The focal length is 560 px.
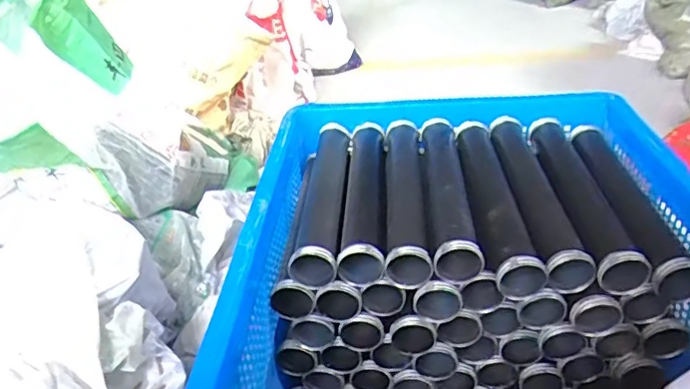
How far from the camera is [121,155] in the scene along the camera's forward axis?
1.005 m

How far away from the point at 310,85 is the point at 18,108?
146.1 cm

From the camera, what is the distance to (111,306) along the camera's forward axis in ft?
2.701

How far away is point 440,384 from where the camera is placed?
0.763 meters

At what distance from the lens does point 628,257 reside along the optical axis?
642 millimetres

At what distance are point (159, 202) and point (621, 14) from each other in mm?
1873

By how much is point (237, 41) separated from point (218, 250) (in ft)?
2.521

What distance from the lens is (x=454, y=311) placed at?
0.700 metres

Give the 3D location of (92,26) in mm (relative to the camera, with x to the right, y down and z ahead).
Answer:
(-409, -272, 908)

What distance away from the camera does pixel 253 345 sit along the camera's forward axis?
619mm

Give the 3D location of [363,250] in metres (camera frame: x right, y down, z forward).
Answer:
(0.022, 0.068, 0.673)

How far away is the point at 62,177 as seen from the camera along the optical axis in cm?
99.1

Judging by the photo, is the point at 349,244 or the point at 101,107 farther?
the point at 101,107

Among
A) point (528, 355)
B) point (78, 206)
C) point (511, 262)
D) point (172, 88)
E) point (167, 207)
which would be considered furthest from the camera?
point (172, 88)

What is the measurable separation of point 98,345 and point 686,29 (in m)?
1.746

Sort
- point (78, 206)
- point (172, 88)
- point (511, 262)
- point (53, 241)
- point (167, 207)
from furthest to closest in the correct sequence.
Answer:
1. point (172, 88)
2. point (167, 207)
3. point (78, 206)
4. point (53, 241)
5. point (511, 262)

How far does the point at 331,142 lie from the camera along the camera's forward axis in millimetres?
930

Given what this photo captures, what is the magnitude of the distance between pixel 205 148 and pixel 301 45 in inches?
59.26

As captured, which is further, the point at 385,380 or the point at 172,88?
the point at 172,88

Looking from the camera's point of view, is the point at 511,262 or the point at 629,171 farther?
the point at 629,171

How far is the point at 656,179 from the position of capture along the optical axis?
2.390 ft

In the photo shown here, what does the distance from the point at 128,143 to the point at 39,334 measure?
37.3cm

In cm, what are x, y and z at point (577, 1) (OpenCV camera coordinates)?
(95.2, -78.9, 229.5)
